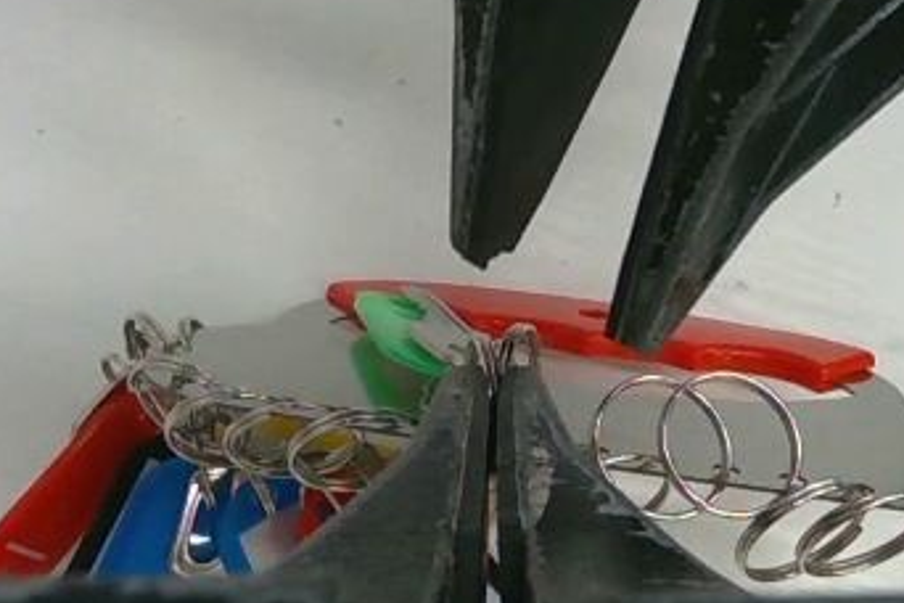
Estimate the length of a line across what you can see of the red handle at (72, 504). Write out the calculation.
True size ~ 1.4 cm
Endpoints: (40, 476), (94, 523)
Size in pixels = sqrt((94 - 40)**2 + (523 - 476)**2) = 72 px
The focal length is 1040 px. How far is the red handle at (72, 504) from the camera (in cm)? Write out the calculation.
Depth = focal length * true size / size in pixels = 1040 * 1.4 / 72 = 20.2 cm
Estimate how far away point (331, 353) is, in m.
0.193
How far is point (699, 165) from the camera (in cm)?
11.9
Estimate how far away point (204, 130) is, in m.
0.252
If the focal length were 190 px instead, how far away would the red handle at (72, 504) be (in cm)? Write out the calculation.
Depth = focal length * true size / size in pixels = 190 * 1.4 / 72 = 3.7 cm
